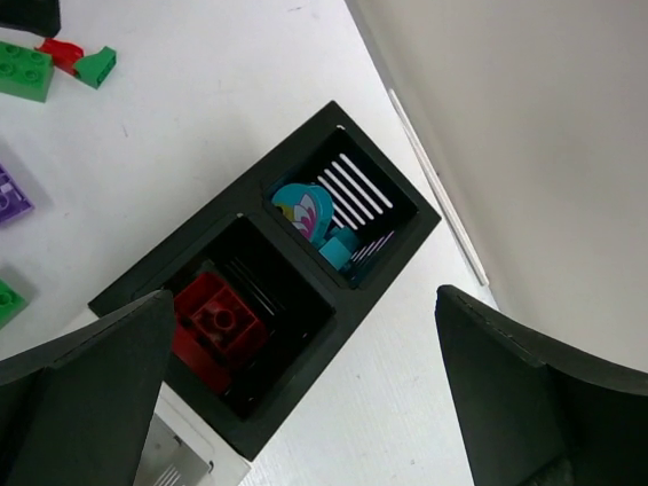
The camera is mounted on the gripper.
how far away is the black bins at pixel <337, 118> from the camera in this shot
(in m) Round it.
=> 0.29 m.
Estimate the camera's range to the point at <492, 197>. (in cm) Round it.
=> Looks like 47 cm.
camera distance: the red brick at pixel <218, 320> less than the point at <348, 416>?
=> Yes
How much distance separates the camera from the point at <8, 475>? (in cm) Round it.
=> Approximately 7 cm.
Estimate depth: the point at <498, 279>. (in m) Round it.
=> Estimated at 0.49 m.
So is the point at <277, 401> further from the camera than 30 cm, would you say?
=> No
